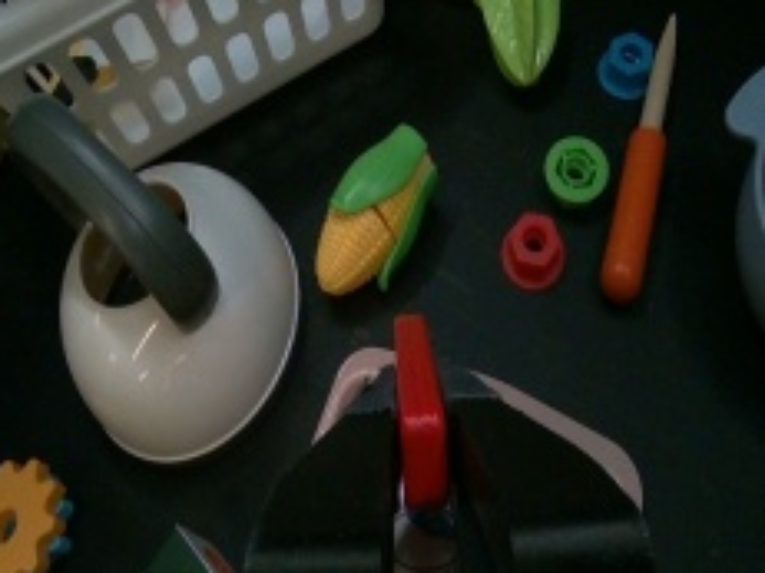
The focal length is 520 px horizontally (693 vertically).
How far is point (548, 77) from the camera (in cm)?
32.3
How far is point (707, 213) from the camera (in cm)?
27.2
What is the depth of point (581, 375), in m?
0.252
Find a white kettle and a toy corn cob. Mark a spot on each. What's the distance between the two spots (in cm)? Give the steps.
White kettle: pixel (173, 369), depth: about 23.2 cm
Toy corn cob: pixel (375, 213), depth: about 26.4 cm
Offset in the image plane: about 10.6 cm
Depth offset = 26.4 - 23.2 = 3.2 cm
Straight-line distance = sqrt(offset in the image plane^2 + depth offset^2) = sqrt(10.6^2 + 3.2^2) = 11.1 cm
